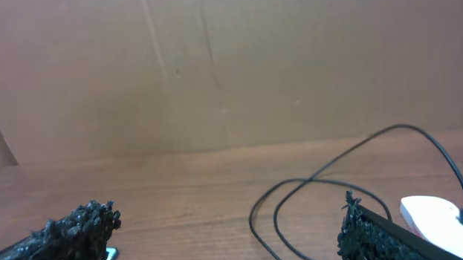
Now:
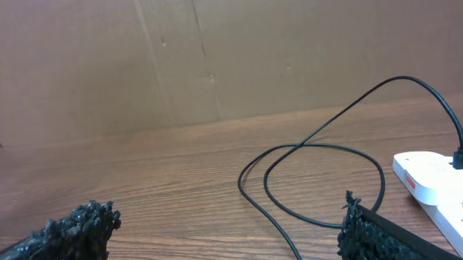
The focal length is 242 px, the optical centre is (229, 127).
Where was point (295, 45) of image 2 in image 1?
[304, 80]
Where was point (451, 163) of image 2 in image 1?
[457, 217]
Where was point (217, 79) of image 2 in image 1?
[228, 110]
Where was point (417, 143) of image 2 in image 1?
[425, 184]
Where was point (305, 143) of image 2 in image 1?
[313, 178]
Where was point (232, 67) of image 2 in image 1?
[242, 98]
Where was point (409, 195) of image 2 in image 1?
hidden
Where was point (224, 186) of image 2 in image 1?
[235, 222]
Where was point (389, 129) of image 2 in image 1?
[397, 167]
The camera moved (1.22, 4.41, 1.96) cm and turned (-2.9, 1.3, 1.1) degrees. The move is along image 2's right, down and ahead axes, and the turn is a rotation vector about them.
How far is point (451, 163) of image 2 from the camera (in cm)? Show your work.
In image 1: (457, 217)
Lens distortion: small
Corrected for the turn = (457, 217) rotated by (2.9, -1.3, -1.1) degrees = (445, 197)
Parallax in y = 197 - 163 = 34 px
Pixels from centre = 197 - 127 = 70 px
Depth = (focal length * move down - pixels from centre * move ahead) / parallax = (242 * 4.41 - 70 * 1.96) / 34 = (1067.22 - 137.2) / 34 = 930.02 / 34 = 27.4 cm
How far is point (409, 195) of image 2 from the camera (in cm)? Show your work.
In image 1: hidden, so can't triangulate
Depth by eye ≈ 30.8 cm
